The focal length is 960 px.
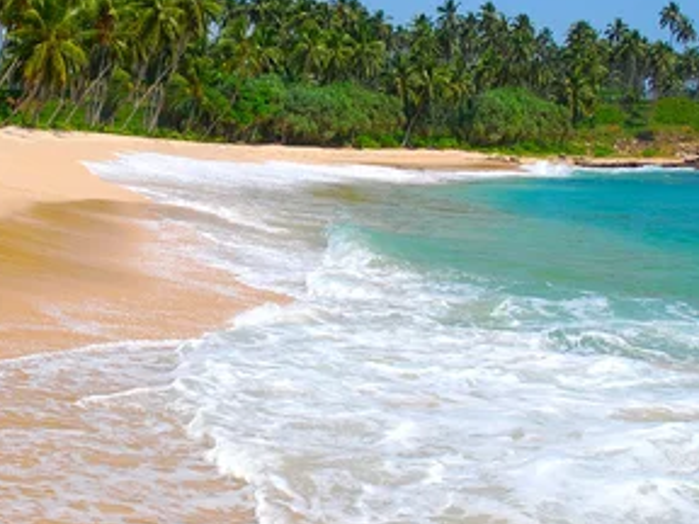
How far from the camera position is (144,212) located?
21039 mm

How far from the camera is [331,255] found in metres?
17.3

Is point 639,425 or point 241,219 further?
point 241,219

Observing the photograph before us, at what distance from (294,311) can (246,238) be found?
284 inches

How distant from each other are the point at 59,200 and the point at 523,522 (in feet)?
56.6

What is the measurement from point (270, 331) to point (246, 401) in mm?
2786

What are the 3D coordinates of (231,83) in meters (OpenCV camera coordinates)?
(-8.80, -13.38, 70.91)

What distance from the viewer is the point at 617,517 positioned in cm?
610

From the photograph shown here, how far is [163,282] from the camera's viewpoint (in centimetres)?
1279

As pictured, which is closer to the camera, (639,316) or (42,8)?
(639,316)

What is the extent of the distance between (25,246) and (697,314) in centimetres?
966

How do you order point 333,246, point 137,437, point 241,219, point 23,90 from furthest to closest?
point 23,90 > point 241,219 > point 333,246 > point 137,437

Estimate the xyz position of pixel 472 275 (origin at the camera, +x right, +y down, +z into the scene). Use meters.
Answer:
(1.95, 0.20, 16.14)

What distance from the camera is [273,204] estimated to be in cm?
2757

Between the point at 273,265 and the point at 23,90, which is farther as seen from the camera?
the point at 23,90

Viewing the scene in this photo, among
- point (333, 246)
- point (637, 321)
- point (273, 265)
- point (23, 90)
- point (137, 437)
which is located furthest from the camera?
point (23, 90)

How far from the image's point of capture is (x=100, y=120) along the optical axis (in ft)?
233

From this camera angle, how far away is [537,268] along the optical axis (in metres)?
17.9

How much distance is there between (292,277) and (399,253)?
434cm

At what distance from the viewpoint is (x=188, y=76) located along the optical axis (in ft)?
215

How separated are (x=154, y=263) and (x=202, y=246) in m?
2.62

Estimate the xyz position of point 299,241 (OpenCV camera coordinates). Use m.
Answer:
(-1.02, -0.42, 19.30)

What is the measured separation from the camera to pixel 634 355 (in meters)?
10.8
